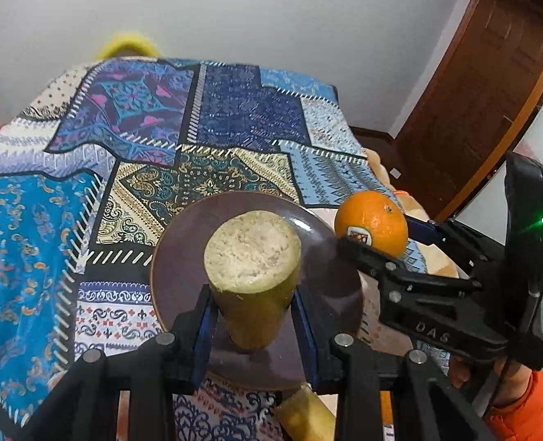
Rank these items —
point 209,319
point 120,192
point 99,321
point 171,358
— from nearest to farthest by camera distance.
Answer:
point 171,358 < point 209,319 < point 99,321 < point 120,192

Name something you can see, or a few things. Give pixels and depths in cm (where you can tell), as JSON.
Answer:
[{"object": "wooden door", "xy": [485, 86]}, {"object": "yellow-green cut stalk", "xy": [254, 279], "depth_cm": 8.4}, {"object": "purple plate", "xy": [182, 246], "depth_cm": 20.8}]

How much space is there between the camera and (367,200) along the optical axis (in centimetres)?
17.5

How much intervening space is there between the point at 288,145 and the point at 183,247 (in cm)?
25.3

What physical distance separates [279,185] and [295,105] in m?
0.22

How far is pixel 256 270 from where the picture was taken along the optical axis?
86mm

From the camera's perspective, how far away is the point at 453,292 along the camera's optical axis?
11.6cm

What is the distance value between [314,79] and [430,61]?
1.82m

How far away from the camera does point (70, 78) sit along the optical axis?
0.895ft

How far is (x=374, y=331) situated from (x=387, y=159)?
76.51 inches

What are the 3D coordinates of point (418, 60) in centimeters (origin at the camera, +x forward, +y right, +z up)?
(143.0, 117.4, 125.8)

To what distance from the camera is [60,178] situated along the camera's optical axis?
0.21 m

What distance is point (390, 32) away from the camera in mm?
1174

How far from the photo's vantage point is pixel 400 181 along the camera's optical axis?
172.3 centimetres

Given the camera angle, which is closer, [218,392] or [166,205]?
[218,392]

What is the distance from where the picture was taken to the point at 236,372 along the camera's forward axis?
156 mm

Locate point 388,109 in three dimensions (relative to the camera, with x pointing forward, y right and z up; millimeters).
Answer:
(1812, 994, 937)

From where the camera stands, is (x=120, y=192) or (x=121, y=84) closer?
(x=120, y=192)
